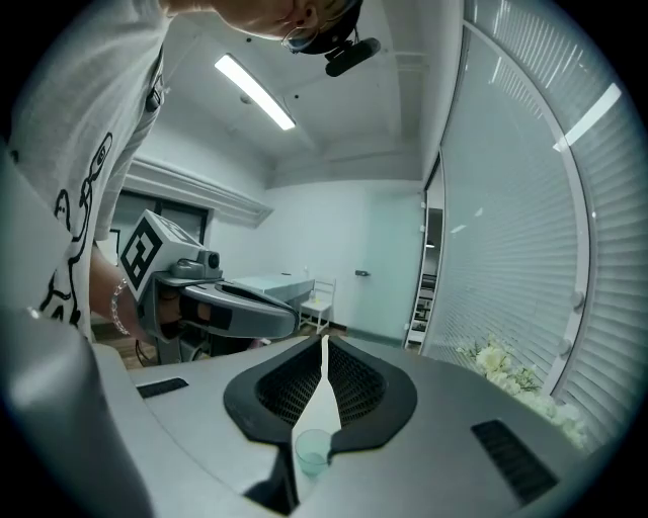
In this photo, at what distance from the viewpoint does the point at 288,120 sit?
1460 millimetres

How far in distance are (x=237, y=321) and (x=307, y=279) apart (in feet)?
7.348

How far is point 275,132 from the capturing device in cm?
216.0

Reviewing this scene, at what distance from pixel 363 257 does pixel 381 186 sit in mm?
1089

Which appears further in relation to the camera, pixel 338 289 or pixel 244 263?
pixel 244 263

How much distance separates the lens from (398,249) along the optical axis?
1.940 m

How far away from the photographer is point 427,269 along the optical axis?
3532mm

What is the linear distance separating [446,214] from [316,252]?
1.841 m

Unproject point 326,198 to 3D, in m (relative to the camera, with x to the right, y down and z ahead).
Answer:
(0.048, -1.011, 2.408)

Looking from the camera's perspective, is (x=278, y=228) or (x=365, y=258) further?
(x=278, y=228)

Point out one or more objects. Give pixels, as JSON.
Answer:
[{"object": "cup", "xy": [314, 450]}]

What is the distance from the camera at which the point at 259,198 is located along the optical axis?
291.6 centimetres

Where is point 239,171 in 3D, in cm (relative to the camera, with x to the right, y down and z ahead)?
(-155.6, -164.3, 238.1)

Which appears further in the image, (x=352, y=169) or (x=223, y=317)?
(x=352, y=169)

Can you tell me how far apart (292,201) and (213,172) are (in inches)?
57.61

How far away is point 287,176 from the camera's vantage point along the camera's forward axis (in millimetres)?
2786

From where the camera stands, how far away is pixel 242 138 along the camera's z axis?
2.208 metres

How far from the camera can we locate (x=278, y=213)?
2798 millimetres
